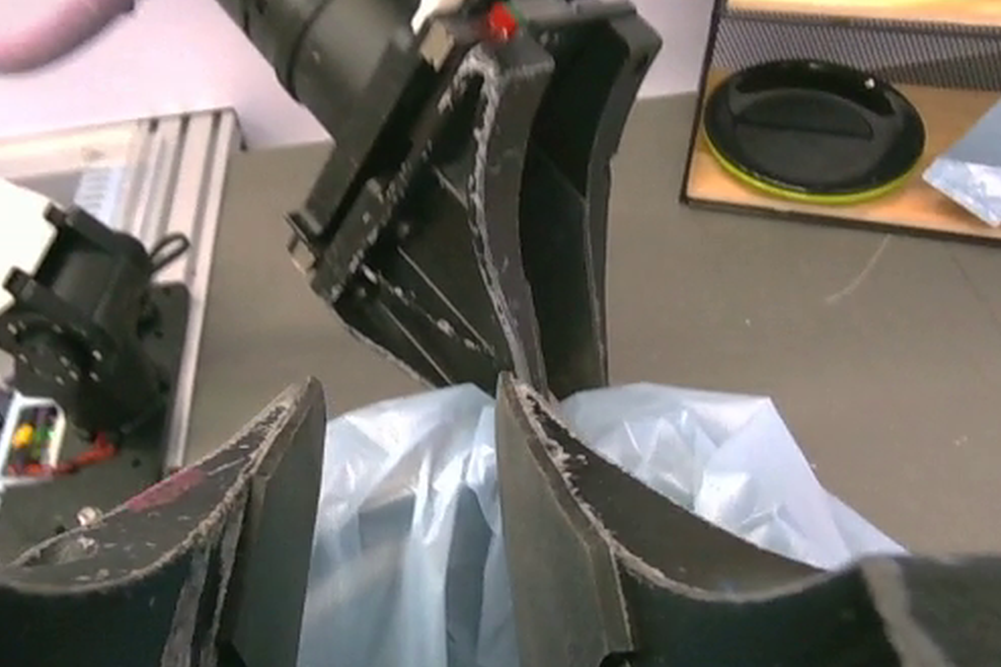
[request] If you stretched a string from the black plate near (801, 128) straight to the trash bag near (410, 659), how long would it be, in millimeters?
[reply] 521 mm
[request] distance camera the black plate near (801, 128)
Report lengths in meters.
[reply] 0.582 m
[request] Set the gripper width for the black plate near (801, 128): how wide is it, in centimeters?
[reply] 14.5 cm
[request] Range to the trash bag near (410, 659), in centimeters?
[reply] 19.5 cm
